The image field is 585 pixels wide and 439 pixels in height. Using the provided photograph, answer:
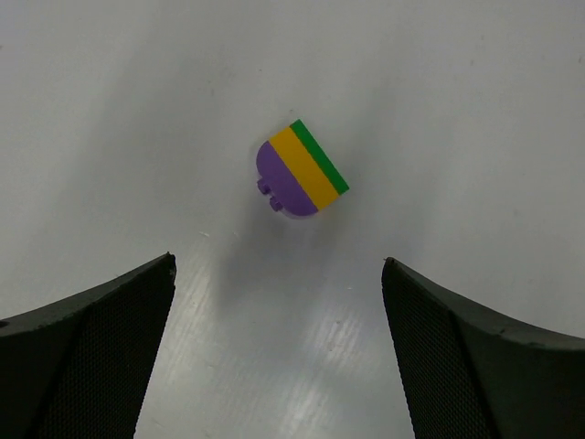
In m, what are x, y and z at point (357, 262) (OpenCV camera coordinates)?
(0.053, 0.032, 0.285)

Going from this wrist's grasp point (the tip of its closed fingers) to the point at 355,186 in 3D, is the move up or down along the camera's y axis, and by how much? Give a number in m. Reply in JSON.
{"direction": "up", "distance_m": 0.047}

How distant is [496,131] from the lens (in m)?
0.303

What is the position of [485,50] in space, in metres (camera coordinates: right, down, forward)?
(0.170, -0.150, 0.310)

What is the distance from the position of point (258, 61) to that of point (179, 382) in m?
0.262

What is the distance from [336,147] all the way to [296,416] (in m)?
0.213

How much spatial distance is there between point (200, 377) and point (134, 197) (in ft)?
0.484

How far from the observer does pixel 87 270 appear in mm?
272

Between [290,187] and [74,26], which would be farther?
[74,26]

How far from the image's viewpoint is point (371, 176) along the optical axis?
0.959ft

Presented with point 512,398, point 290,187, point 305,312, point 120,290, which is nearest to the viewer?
point 512,398

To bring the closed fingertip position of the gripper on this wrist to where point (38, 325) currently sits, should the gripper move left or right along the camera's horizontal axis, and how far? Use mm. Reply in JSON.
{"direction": "left", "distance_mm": 50}

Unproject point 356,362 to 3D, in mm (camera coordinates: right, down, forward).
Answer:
(51, 109, 277)

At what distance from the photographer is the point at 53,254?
0.890 feet

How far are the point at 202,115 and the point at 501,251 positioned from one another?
0.269m

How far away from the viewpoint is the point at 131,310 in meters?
0.111

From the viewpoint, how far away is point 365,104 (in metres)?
0.298

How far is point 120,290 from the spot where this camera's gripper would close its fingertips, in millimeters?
63

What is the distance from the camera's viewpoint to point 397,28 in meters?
0.306

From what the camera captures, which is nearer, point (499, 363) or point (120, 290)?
point (499, 363)

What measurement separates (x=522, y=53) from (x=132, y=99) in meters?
0.336

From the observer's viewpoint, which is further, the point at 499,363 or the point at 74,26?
the point at 74,26

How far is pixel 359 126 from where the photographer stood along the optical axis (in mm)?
296

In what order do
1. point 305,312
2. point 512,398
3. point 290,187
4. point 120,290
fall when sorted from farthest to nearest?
point 305,312, point 290,187, point 120,290, point 512,398

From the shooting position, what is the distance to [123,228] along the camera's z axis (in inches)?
10.88

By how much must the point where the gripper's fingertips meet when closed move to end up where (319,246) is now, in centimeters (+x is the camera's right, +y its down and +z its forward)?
(2.8, 0.2, 13.5)

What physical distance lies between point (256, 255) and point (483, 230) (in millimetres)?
187
